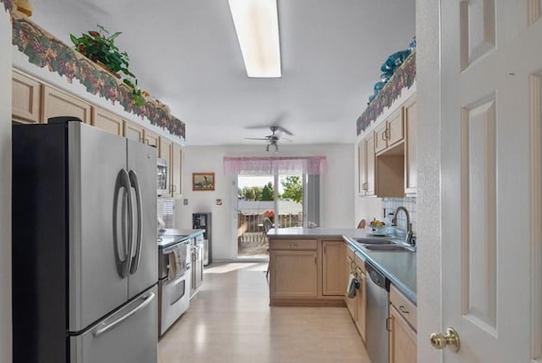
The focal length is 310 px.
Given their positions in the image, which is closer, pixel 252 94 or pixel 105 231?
pixel 105 231

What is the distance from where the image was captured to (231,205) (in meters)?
6.49

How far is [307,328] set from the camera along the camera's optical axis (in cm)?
308

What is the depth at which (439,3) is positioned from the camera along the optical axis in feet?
3.50

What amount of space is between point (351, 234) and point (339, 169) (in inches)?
116

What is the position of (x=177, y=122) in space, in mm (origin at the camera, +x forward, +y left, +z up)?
(3996, 1166, 739)

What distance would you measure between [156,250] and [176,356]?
3.10 ft

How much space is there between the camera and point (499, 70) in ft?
2.36

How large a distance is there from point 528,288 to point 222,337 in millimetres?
2763

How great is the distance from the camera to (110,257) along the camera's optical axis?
1.73 metres

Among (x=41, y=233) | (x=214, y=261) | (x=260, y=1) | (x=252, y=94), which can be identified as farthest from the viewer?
(x=214, y=261)

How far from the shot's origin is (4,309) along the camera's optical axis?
137 cm

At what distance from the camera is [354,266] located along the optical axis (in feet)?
9.83

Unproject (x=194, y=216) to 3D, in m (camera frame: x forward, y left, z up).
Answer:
(6.31, 1.53, -0.71)

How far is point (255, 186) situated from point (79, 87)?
180 inches

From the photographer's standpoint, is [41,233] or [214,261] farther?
[214,261]

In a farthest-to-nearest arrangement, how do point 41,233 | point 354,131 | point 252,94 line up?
point 354,131, point 252,94, point 41,233

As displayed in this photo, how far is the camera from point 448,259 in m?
0.94

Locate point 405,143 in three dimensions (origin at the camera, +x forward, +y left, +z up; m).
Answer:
(2.21, -0.96, 0.27)

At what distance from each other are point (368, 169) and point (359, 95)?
89cm

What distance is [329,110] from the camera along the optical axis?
164 inches

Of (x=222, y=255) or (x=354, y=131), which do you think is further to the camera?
(x=222, y=255)

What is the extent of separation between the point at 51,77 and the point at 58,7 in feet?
1.79
